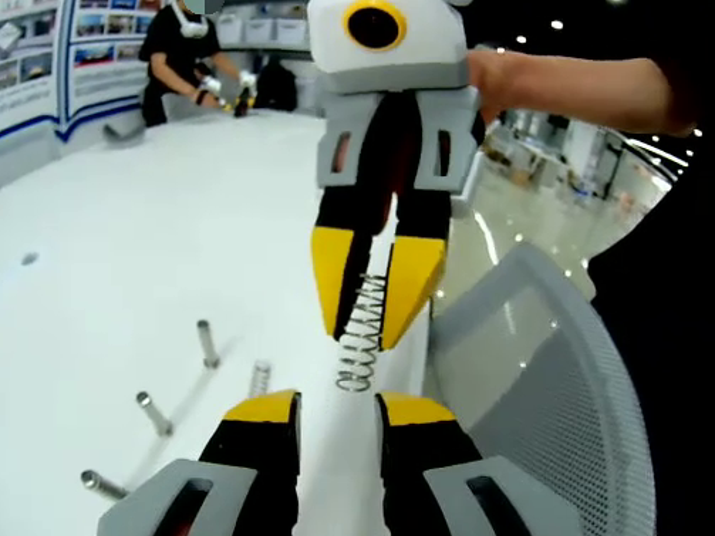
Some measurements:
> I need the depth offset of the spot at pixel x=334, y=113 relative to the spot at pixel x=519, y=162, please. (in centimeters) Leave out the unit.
-460.5
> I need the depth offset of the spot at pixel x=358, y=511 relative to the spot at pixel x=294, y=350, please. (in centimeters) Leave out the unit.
-12.1
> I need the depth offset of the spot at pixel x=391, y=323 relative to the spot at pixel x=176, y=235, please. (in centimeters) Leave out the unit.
-29.7
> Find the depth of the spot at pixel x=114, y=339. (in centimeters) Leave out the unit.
23.9
